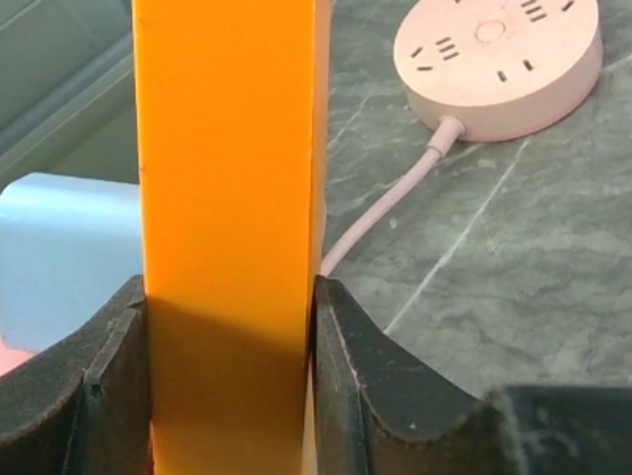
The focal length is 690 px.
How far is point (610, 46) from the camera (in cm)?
34.5
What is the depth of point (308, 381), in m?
0.13
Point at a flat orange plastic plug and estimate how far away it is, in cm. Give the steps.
Position in the image: (230, 117)
Edges: (144, 256), (319, 256)
Size in the image = 319 - 144 = 175 px
Physical size ≈ 3.1 cm
Distance = focal length · physical size / size in the image = 690 · 3.1 / 175 = 12.2 cm
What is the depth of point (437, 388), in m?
0.09
